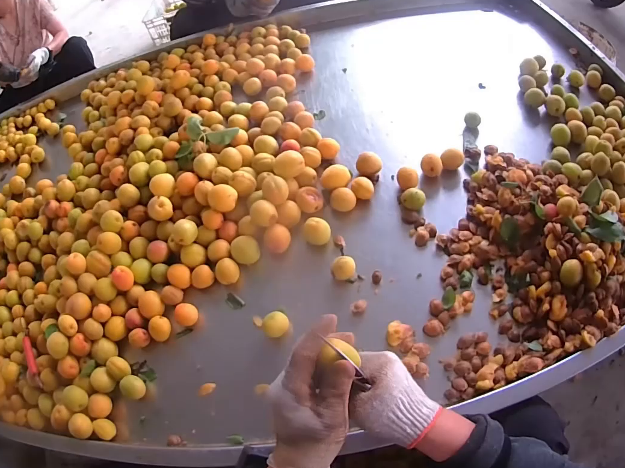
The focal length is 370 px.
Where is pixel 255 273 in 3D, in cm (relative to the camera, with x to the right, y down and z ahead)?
(-9.0, 6.4, 58.2)

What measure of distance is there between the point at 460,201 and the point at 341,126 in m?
0.29

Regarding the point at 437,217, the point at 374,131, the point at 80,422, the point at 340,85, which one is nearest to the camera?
the point at 80,422

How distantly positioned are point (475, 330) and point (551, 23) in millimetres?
1004

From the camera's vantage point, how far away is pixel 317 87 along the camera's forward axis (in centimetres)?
80.5

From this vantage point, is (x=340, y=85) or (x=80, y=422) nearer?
(x=80, y=422)

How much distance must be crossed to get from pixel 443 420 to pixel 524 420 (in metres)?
0.17

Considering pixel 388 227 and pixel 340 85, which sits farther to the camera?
pixel 340 85

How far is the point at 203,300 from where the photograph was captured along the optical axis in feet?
1.85

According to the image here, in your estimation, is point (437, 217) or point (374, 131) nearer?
point (437, 217)

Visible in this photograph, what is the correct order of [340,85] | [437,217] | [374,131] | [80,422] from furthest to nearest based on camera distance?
[340,85] → [374,131] → [437,217] → [80,422]

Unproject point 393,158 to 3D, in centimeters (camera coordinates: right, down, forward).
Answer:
(14.9, -13.7, 65.8)

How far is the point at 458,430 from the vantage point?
0.967ft

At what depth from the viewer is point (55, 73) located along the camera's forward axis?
3.996ft

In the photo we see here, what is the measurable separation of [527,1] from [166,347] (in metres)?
1.36

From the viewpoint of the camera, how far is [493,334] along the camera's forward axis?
1.556ft

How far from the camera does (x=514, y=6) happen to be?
0.90 metres

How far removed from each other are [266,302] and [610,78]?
98.5 centimetres

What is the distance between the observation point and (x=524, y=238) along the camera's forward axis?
516 millimetres

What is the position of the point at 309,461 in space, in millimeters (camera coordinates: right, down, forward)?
(-1, 193, 269)

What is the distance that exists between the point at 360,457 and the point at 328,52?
3.045 feet

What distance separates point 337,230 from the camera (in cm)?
61.4

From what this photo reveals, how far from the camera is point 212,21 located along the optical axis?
37.18 inches
